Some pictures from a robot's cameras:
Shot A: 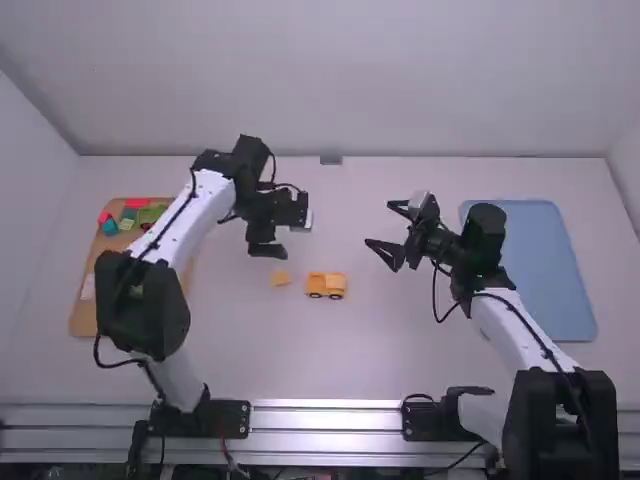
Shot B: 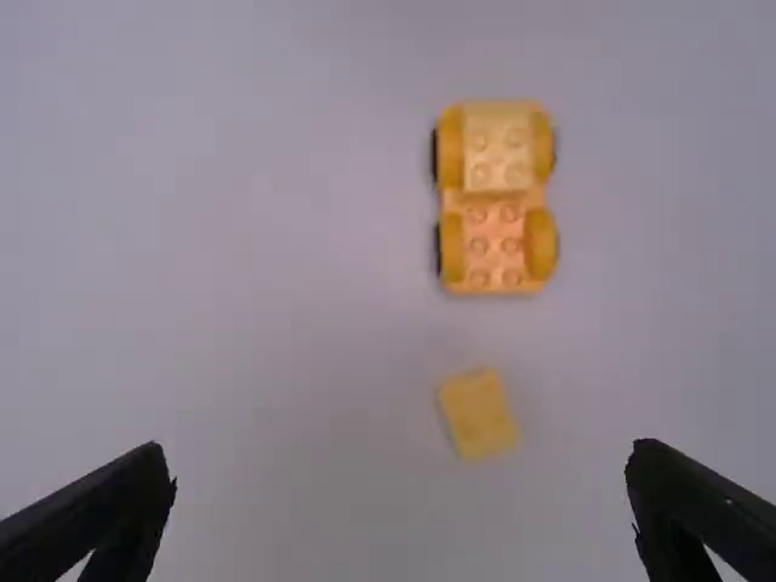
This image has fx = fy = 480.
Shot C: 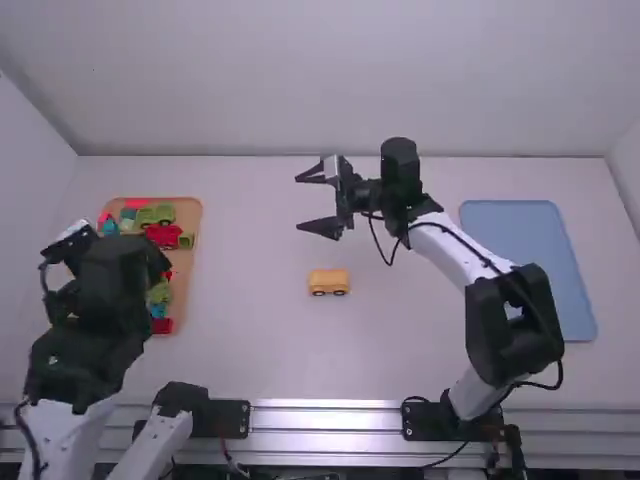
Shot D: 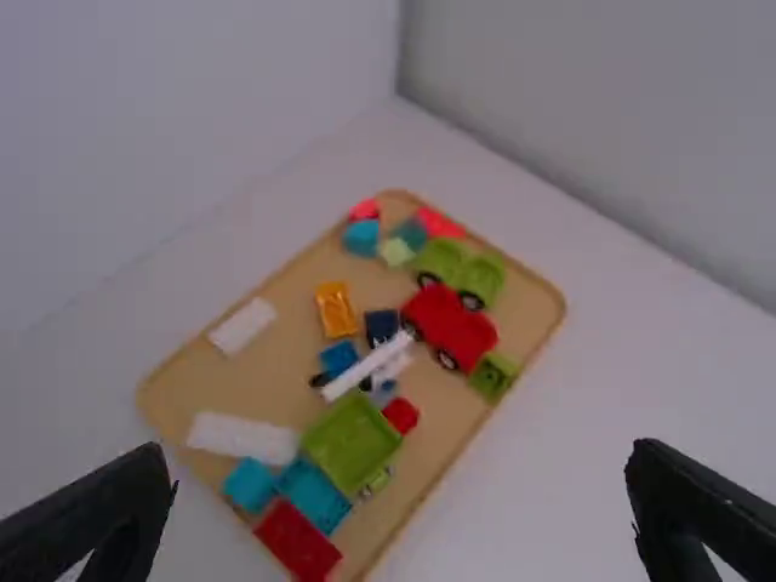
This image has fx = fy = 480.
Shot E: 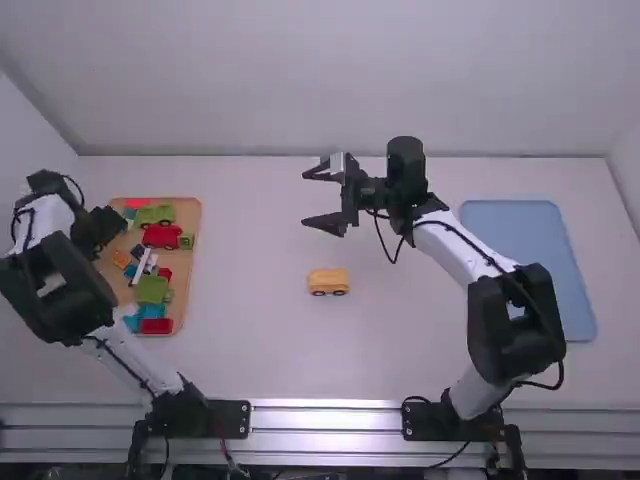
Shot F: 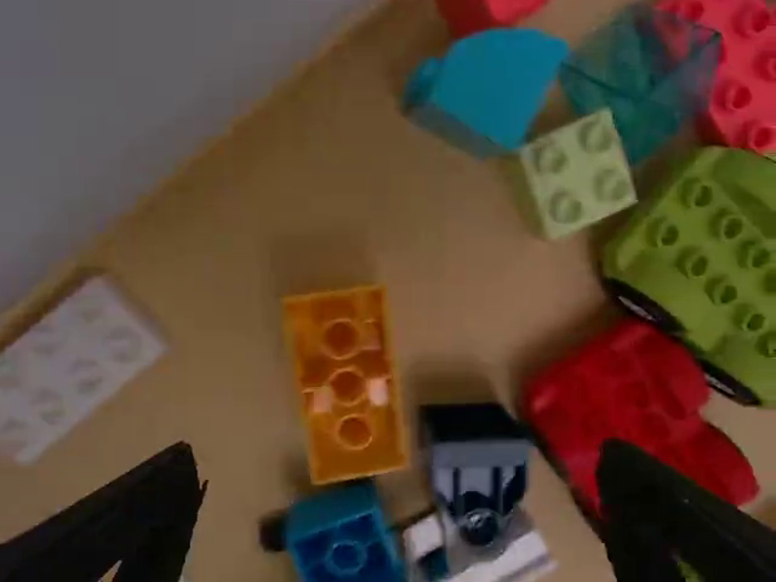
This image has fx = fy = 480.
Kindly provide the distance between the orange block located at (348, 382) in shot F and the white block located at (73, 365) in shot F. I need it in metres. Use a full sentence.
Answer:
Taking depth into account, the orange block located at (348, 382) in shot F and the white block located at (73, 365) in shot F are 0.091 m apart.
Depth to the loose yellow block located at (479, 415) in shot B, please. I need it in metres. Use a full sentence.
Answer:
The loose yellow block located at (479, 415) in shot B sits 0.242 m from the camera.
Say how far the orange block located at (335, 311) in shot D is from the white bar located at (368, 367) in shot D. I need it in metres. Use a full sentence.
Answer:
Going straight from the orange block located at (335, 311) in shot D to the white bar located at (368, 367) in shot D covers 0.080 m.
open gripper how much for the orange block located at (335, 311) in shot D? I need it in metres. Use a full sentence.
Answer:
To grasp the orange block located at (335, 311) in shot D, the gripper must open about 0.034 m.
